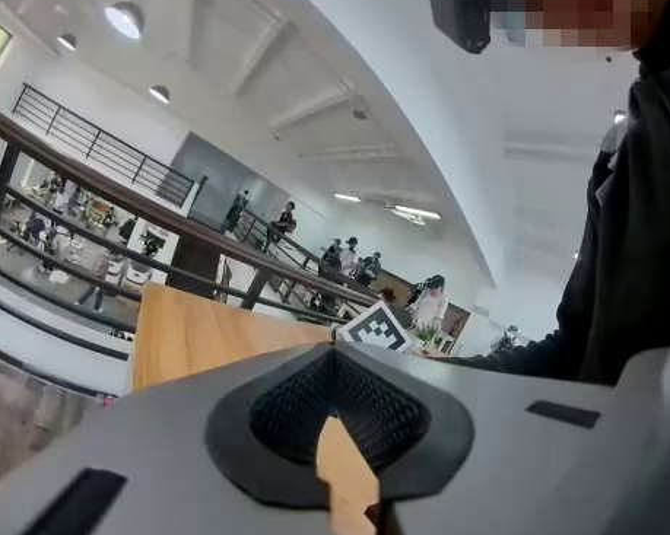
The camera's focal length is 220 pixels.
Point (231,405) sits 6.9 cm from the camera.
Looking through the camera, point (222,395) is about 7.3 cm away.
Point (248,408) appears at a camera distance of 7.0 cm.
Looking through the camera, point (234,404) is about 7.0 cm away.
